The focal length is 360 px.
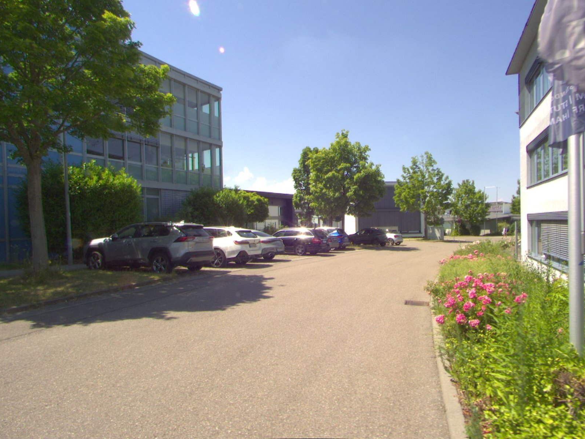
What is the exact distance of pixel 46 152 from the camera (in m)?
9.34

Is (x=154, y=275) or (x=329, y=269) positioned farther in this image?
(x=329, y=269)

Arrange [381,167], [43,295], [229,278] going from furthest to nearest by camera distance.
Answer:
[381,167] → [229,278] → [43,295]

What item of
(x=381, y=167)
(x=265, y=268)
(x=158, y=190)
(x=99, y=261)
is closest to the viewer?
(x=99, y=261)

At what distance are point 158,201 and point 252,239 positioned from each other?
12.0 m

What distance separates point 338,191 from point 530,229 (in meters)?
13.0

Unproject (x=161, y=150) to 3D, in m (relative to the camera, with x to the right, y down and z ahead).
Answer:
(-8.47, -4.28, 23.74)

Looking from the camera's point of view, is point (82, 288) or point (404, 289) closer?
point (82, 288)

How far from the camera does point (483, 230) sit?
6660 centimetres

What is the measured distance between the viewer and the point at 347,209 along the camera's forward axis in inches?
1056

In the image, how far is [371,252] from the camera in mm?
24046

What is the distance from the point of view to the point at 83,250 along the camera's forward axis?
49.4 feet

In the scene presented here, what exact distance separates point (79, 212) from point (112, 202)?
1.53m

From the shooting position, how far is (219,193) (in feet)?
77.1

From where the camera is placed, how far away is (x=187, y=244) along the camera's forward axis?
11.2 metres

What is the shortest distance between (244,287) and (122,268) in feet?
20.9

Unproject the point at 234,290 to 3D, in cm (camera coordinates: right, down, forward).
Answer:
(-145, 172, 905)

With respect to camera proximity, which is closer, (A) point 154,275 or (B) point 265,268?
(A) point 154,275

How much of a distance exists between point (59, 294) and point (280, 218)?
45.1m

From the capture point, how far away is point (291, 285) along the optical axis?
1018 centimetres

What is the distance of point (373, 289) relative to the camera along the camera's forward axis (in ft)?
31.3

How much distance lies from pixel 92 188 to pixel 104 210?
0.95m

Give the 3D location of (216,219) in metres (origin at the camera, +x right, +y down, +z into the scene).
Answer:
(-4.65, -0.01, 22.41)
